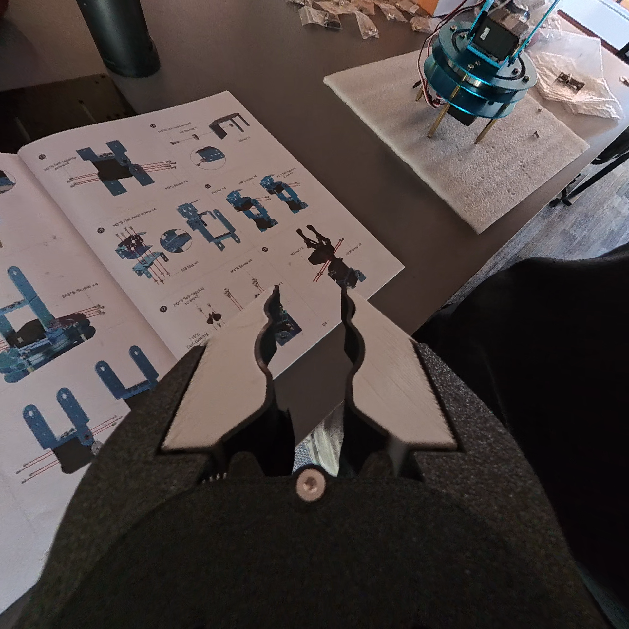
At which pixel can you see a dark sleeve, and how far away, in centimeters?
(544,374), 19.3 centimeters

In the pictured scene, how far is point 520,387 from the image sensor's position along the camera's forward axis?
200mm

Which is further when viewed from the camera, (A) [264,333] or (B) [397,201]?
(B) [397,201]

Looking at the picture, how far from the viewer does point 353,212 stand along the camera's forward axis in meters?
0.275

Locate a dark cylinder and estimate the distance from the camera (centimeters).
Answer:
(119, 34), 25.4 centimeters

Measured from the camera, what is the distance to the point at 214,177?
0.836 feet

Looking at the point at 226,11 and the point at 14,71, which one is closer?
the point at 14,71

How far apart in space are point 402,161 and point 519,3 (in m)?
0.595

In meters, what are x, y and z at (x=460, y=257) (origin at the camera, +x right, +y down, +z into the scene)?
(0.155, -0.060, 0.280)

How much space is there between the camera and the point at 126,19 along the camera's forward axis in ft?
0.815

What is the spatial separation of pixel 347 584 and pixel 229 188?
0.282 meters

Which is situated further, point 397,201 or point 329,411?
point 397,201

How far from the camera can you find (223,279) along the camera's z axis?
0.218 m

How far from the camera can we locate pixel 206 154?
263 mm

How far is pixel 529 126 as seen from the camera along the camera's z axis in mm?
388

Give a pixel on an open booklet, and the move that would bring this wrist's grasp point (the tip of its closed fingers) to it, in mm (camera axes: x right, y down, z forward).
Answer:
(211, 218), offset (-93, -72, 84)

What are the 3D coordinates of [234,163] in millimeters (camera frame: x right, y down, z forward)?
(-81, -152, 266)

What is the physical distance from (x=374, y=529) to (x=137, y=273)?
22.7 centimetres

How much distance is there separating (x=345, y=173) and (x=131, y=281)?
0.236 metres

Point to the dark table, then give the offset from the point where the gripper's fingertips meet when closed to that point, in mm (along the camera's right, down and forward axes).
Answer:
[272, 68], offset (-53, -296, 180)

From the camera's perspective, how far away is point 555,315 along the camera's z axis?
209mm
